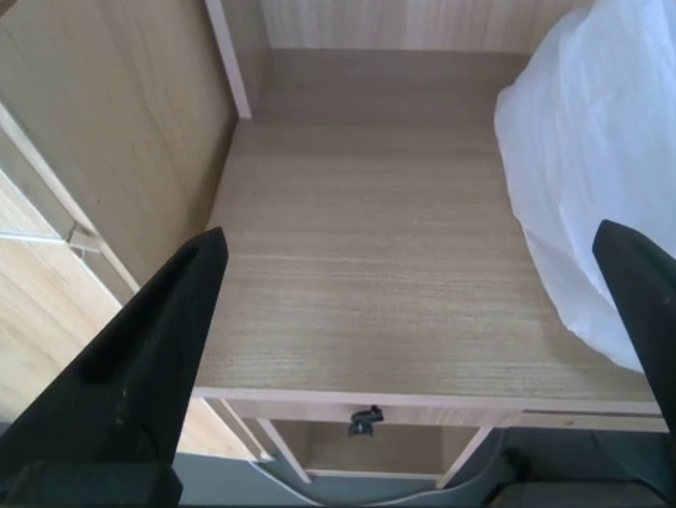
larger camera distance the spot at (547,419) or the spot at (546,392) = spot at (547,419)
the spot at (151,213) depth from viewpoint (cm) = 43.9
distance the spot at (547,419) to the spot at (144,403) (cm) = 47.9
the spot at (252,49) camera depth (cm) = 57.8
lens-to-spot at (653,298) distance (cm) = 10.1
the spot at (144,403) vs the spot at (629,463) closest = spot at (144,403)
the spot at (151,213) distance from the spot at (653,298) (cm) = 41.3
